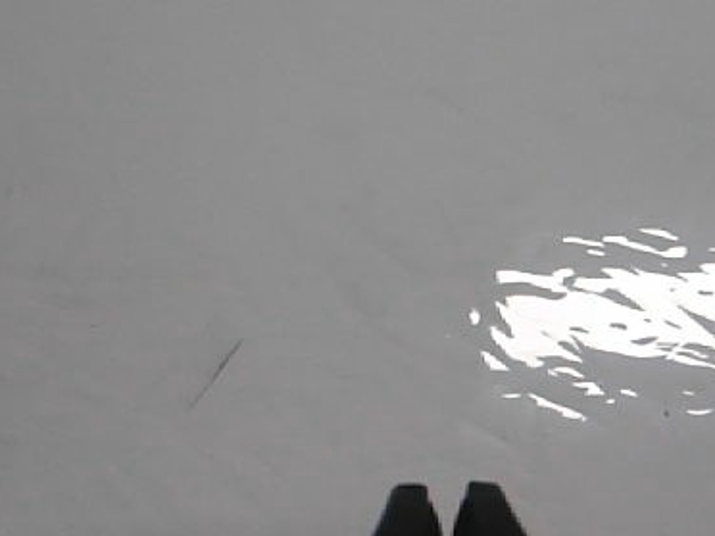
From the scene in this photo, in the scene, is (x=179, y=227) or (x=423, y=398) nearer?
(x=423, y=398)

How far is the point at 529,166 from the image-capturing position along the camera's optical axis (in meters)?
0.22

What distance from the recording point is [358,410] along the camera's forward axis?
0.632 ft

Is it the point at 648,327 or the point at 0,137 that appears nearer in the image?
the point at 648,327

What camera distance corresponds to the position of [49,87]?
23.9cm

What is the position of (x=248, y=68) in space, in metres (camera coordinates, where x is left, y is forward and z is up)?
(0.026, 0.236, 0.049)

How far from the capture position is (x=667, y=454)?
18.0 centimetres

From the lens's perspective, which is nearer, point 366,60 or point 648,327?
point 648,327

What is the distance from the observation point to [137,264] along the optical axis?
214mm

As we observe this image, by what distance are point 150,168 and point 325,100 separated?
44mm

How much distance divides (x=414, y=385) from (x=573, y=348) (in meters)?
0.03

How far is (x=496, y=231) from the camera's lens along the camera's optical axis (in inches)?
8.21

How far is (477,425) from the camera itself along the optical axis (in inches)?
7.42

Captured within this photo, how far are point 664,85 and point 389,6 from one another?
0.07 metres

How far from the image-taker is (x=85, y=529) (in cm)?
18.7

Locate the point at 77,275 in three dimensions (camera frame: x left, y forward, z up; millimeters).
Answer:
(60, 214, -2)

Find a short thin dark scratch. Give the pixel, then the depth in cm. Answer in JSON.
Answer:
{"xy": [216, 373], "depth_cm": 19.9}

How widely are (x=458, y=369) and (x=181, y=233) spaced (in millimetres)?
70
